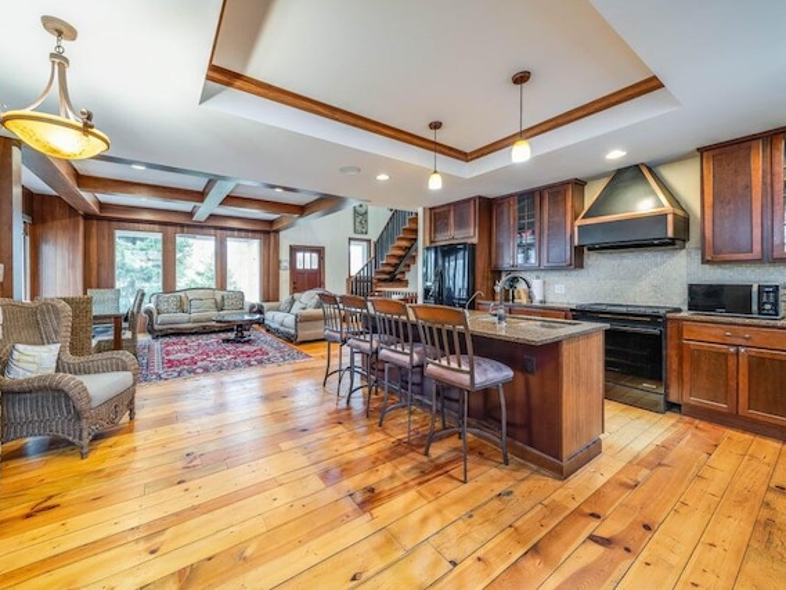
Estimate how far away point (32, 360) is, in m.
2.424
